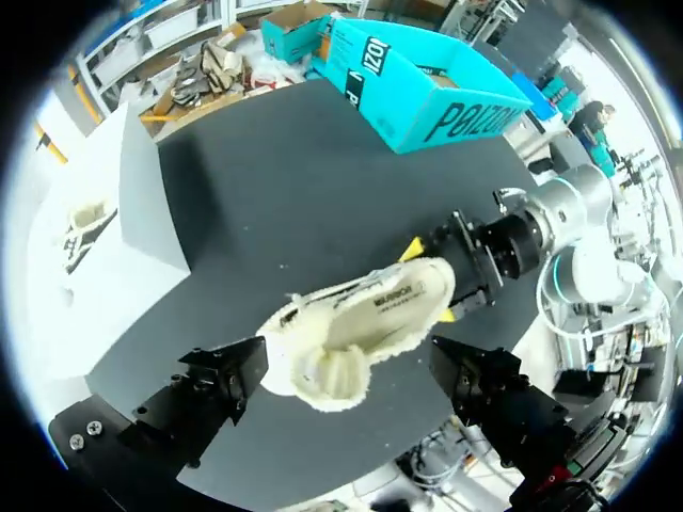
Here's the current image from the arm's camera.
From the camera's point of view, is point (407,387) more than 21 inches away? nope
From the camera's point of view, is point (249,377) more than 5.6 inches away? nope
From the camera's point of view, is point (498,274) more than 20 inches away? nope
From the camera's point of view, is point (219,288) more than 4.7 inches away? yep
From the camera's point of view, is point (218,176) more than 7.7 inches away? yep
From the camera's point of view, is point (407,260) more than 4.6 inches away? yep
